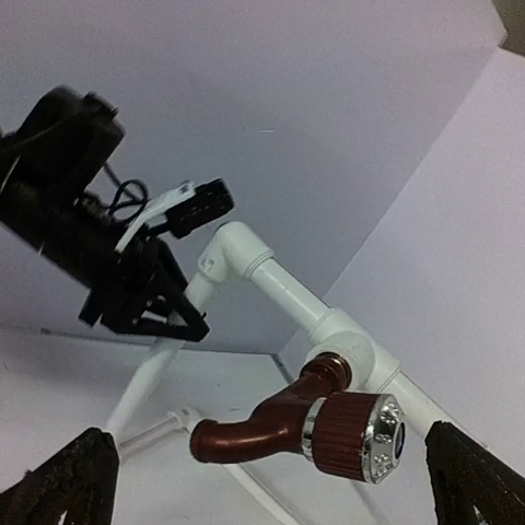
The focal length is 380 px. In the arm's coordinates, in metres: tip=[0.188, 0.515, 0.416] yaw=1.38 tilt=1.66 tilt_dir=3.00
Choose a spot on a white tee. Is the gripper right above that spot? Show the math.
White tee: pixel (356, 348)
Where the gripper would land: below the picture
Offset right in the picture ≈ 0.072 m
Offset up in the picture ≈ 0.131 m
Picture right, in the arm's axes = (cos(yaw), sin(yaw)) = (cos(1.38), sin(1.38)) = (0.190, 0.982)
Picture up, in the arm's axes = (-sin(yaw), cos(yaw)) = (-0.982, 0.190)
Move = offset right × picture right + offset up × picture up = 0.072 × (0.190, 0.982) + 0.131 × (-0.982, 0.190) = (-0.115, 0.096) m
New position = tip + move = (0.188, 0.515) + (-0.115, 0.096) = (0.073, 0.611) m
Distance to move = √((-0.115)² + 0.096²) = 0.150 m
Lined up (within 0.02 m)? 0.150 ≥ 0.02, so no
